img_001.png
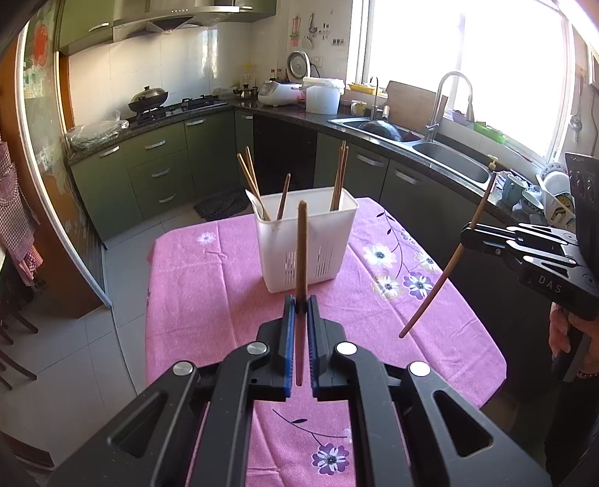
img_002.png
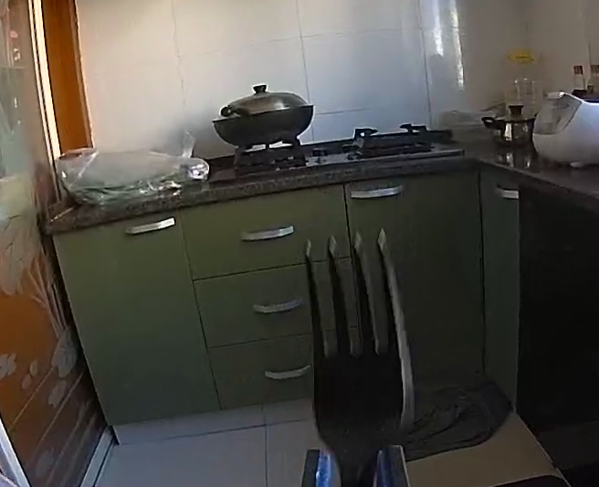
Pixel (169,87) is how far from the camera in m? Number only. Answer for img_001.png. 1.5
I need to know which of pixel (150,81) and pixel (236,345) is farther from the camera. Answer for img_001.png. pixel (150,81)
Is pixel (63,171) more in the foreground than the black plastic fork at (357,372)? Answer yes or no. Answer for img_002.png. no
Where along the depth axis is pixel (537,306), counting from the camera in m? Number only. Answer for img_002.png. 1.3
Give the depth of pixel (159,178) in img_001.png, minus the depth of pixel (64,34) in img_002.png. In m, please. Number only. -0.4
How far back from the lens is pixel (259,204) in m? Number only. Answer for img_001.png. 0.3
